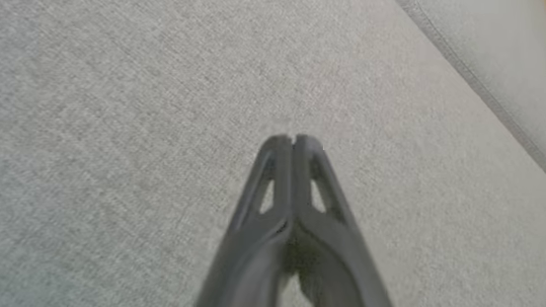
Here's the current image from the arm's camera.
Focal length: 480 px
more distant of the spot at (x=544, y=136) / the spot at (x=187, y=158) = The spot at (x=544, y=136)
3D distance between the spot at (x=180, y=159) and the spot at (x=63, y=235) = 4.8 cm
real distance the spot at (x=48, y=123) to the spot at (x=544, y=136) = 68.4 cm
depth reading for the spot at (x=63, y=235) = 14.3 cm
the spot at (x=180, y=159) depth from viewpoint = 17.7 cm
